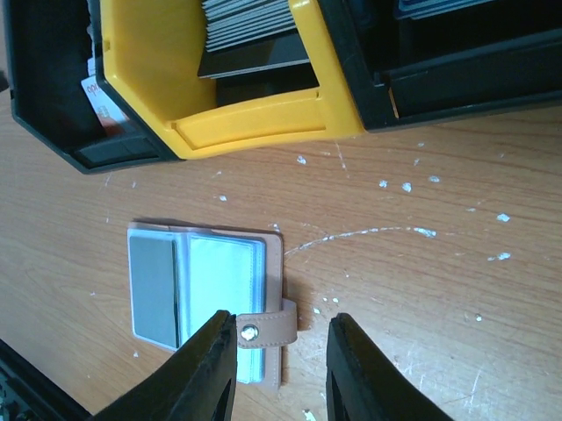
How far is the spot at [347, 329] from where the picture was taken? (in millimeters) That's 78 millimeters.
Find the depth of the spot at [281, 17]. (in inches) About 7.4 inches from the camera.
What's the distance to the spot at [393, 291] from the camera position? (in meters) 0.185 meters from the camera.
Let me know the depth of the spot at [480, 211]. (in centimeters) The camera is 16.1 centimeters from the spot at [480, 211].
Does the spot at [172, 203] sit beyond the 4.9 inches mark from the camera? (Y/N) Y
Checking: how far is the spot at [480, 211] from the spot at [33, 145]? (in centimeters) Somewhere around 45.7 centimeters.
